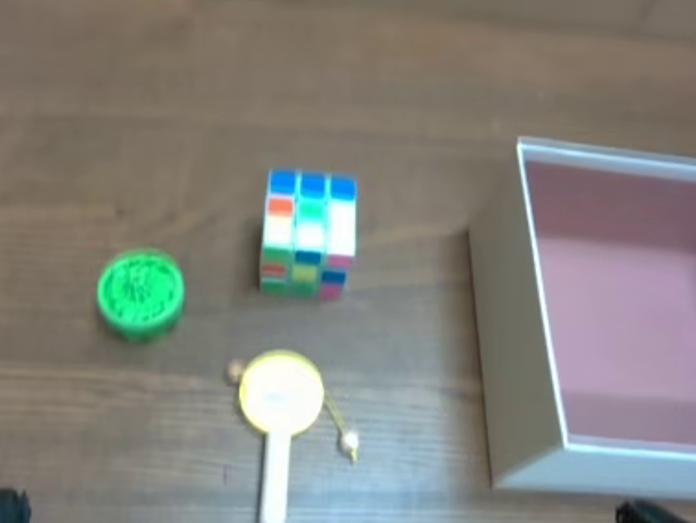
- Along the approach axis only, how far from the fingertips to the coloured puzzle cube? Round it.
- 29 cm.
- Along the approach axis only, how far from the fingertips to the green toy? Round it.
- 26 cm.
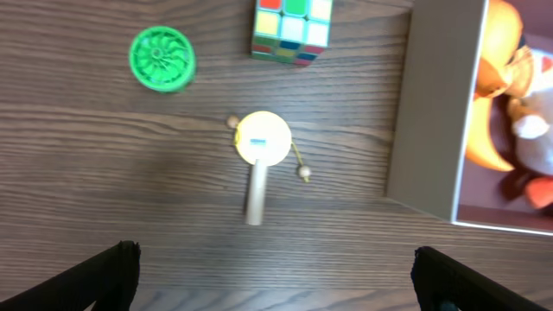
- Along the approach axis only, how far from the fingertips to the green toy located at (162, 57)? Round it.
- 17 cm.
- Along the approach axis only, how far from the fingertips to the coloured puzzle cube? Round it.
- 16 cm.
